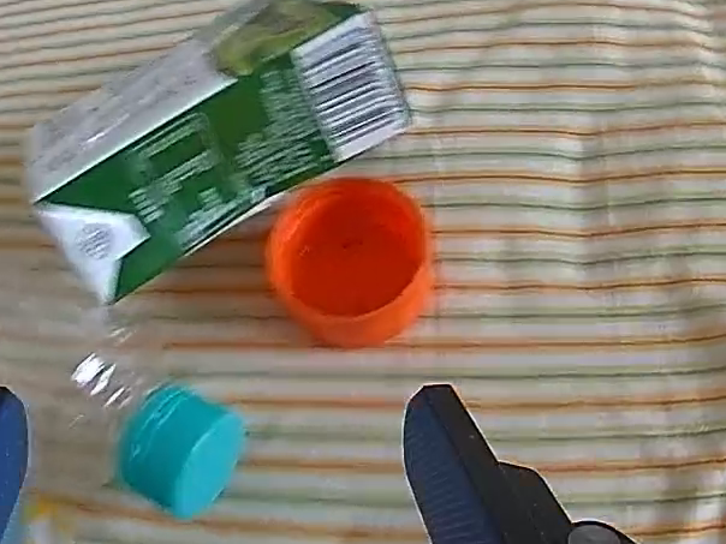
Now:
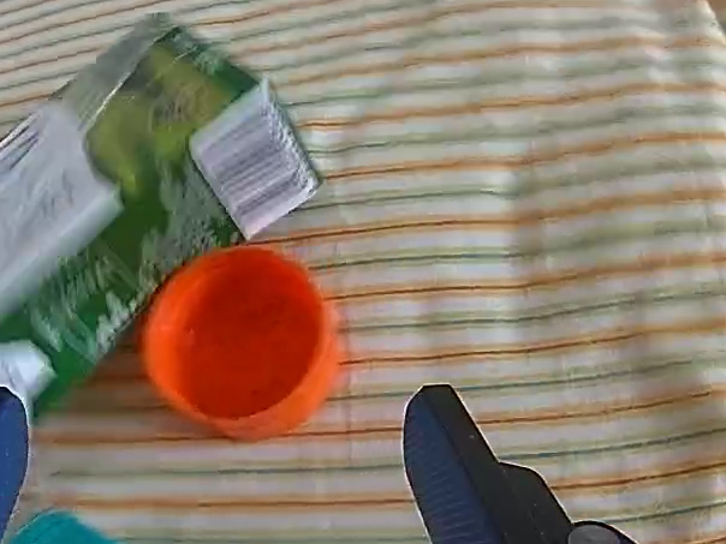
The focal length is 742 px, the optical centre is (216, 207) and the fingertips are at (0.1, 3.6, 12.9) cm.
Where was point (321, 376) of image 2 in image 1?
[417, 293]
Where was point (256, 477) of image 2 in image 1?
[353, 380]
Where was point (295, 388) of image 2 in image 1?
[395, 298]
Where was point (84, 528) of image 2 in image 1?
[205, 402]
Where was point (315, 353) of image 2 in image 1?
[414, 272]
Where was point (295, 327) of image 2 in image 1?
[396, 250]
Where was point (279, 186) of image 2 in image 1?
[372, 114]
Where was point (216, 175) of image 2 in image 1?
[317, 93]
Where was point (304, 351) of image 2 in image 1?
[404, 269]
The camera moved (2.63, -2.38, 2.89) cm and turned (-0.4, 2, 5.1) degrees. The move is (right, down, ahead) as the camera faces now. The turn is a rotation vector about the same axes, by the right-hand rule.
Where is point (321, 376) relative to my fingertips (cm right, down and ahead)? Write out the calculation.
In image 1: (417, 293)
Lens distortion: small
Corrected for the turn = (417, 293) rotated by (0.4, -2, -5.1) degrees = (396, 270)
Disparity in y = 270 - 376 = -106 px
Pixels from centre = 270 - 207 = 63 px
Depth = (focal length * move down - pixels from centre * move ahead) / disparity = (742 * (-2.38) - 63 * 2.89) / (-106) = (-1765.96 - 182.07) / (-106) = -1948.03 / (-106) = 18.4 cm
Right of the camera = (x - centre x) * depth / focal length = (321 - 216) * 18.4 / 742 = 2.6 cm
Down from the camera = (y - centre y) * depth / focal length = (376 - 207) * 18.4 / 742 = 4.2 cm
From the fingertips = (right, down, depth) - fingertips = (2.6, 4.2, 18.4) - (0.1, 3.6, 12.9) = (2.5, 0.6, 5.5) cm
Between the fingers? no
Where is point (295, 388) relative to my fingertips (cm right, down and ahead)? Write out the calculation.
In image 1: (395, 298)
Lens distortion: small
Corrected for the turn = (395, 298) rotated by (0.4, -2, -5.1) degrees = (375, 277)
Disparity in y = 277 - 388 = -111 px
Pixels from centre = 277 - 207 = 70 px
Depth = (focal length * move down - pixels from centre * move ahead) / disparity = (742 * (-2.38) - 70 * 2.89) / (-111) = (-1765.96 - 202.3) / (-111) = -1968.26 / (-111) = 17.7 cm
Right of the camera = (x - centre x) * depth / focal length = (295 - 216) * 17.7 / 742 = 1.9 cm
Down from the camera = (y - centre y) * depth / focal length = (388 - 207) * 17.7 / 742 = 4.3 cm
From the fingertips = (right, down, depth) - fingertips = (1.9, 4.3, 17.7) - (0.1, 3.6, 12.9) = (1.8, 0.7, 4.8) cm
Between the fingers? no
